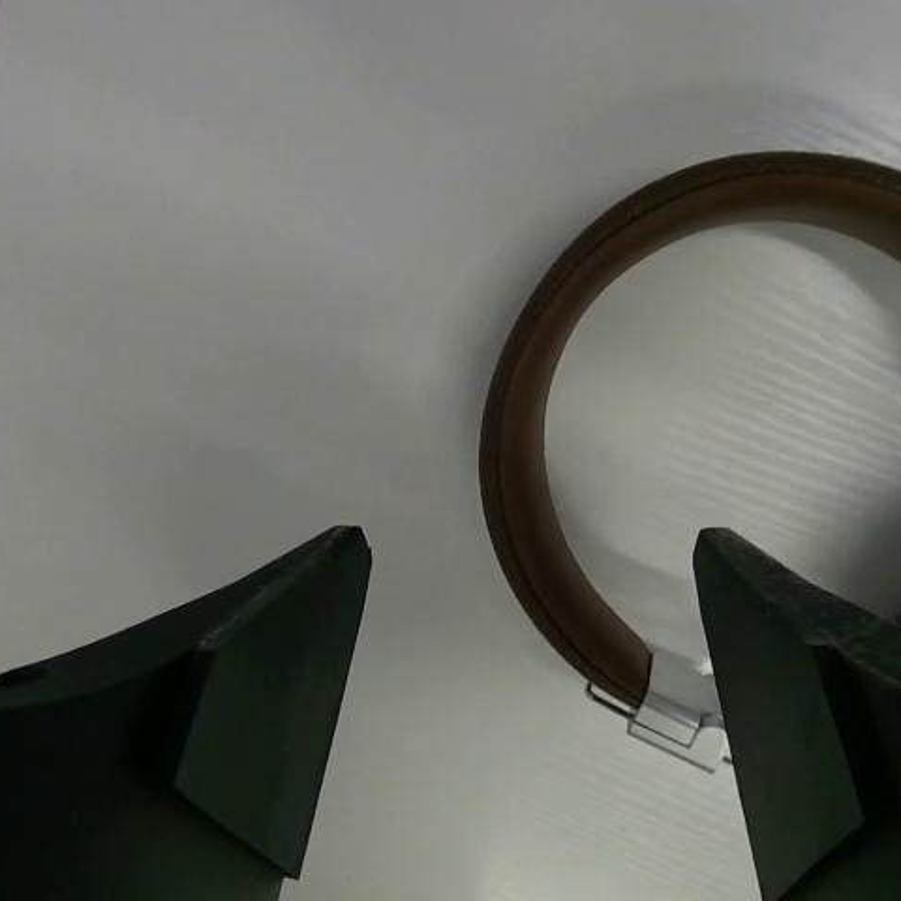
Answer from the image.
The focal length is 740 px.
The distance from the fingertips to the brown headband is 11 centimetres.
